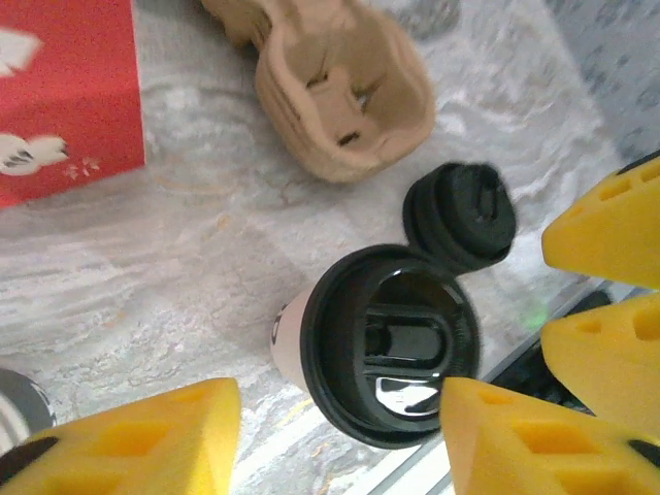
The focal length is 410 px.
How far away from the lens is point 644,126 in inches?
20.08

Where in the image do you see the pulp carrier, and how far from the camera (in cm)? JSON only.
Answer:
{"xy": [347, 93], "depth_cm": 29.3}

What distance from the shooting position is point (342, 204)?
30.9 cm

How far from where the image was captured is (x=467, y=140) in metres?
0.378

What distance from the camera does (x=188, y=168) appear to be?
266 mm

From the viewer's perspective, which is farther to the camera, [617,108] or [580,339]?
[617,108]

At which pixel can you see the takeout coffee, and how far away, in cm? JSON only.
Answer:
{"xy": [392, 357], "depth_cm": 16.2}

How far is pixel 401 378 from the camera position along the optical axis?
0.162 m

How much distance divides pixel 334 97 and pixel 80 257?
0.194 metres

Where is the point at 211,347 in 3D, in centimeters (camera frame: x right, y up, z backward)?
(-7.7, -6.2, -25.1)

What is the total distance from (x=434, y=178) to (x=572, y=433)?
26.0 cm

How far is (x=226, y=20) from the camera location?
248mm

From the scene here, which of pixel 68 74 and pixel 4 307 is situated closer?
pixel 68 74

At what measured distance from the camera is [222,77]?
28.8 centimetres

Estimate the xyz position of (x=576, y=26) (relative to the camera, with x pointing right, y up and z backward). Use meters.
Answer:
(0.317, 0.290, -0.524)

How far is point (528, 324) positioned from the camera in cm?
36.5

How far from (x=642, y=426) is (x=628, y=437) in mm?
27

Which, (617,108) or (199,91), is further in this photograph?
(617,108)

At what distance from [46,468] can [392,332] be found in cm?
12.5
